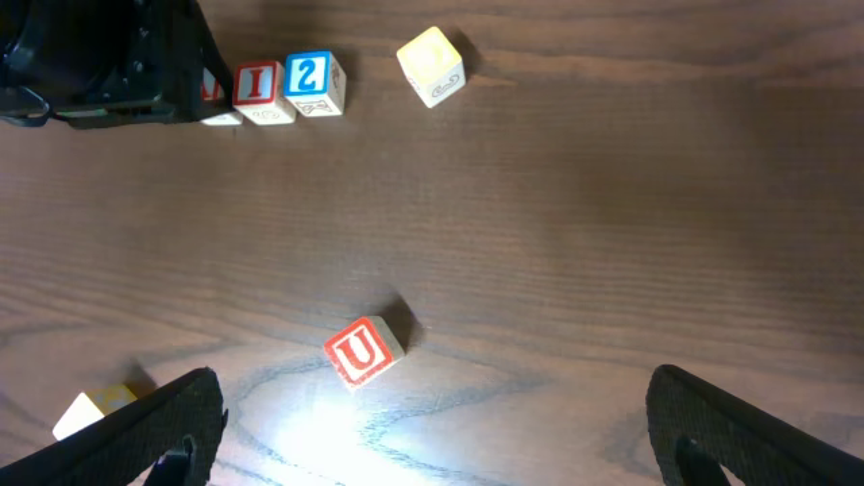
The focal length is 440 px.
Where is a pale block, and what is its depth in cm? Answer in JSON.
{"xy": [365, 350], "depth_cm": 23.9}
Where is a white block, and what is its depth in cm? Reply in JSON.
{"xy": [262, 105], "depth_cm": 27.6}
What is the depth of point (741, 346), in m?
0.23
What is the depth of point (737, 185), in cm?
24.8
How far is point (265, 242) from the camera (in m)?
0.29
